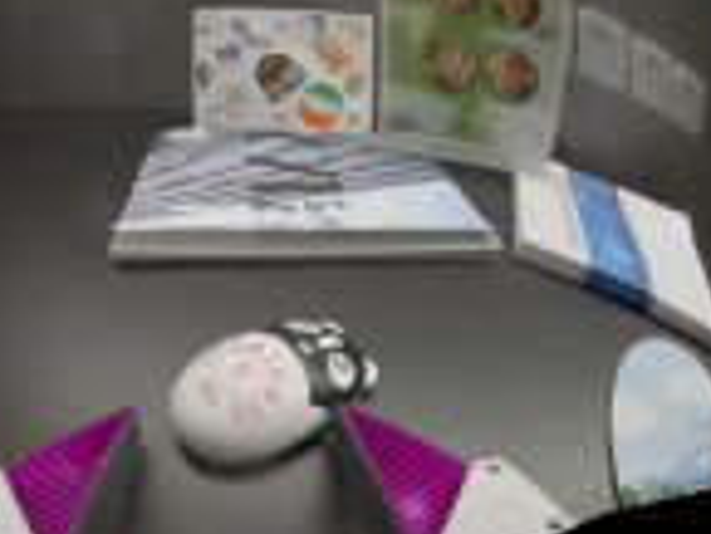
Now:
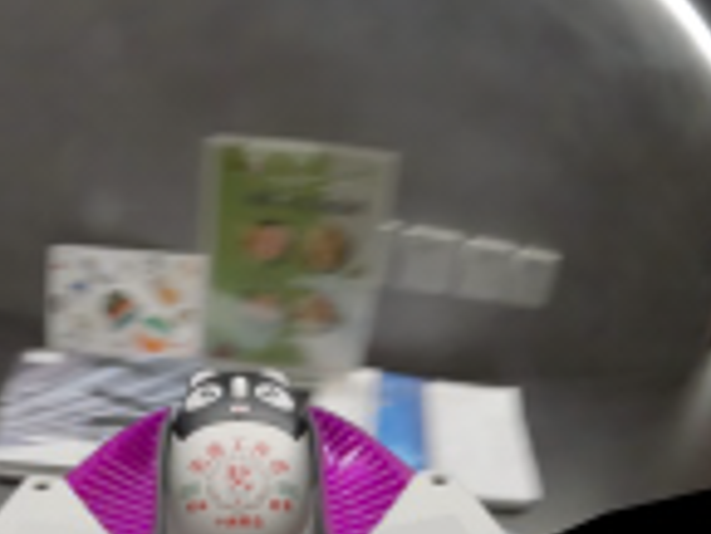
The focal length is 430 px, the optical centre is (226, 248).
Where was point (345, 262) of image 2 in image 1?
[535, 17]
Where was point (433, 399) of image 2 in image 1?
[623, 203]
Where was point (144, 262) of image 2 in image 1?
[304, 22]
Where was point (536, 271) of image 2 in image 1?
[692, 95]
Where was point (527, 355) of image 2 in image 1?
[686, 190]
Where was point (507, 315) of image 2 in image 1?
[671, 136]
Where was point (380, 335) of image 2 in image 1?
[564, 126]
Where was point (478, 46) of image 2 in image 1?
out of view
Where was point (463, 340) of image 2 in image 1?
[637, 152]
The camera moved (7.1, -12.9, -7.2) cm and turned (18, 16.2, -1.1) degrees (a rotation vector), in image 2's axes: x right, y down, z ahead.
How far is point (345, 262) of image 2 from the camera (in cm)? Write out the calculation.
Match in image 1: (535, 17)
Lens distortion: too large to triangulate
Depth by eye ≈ 50.2 cm
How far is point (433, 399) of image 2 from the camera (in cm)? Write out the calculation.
Match in image 1: (623, 203)
Lens distortion: too large to triangulate
Depth by eye ≈ 51.5 cm
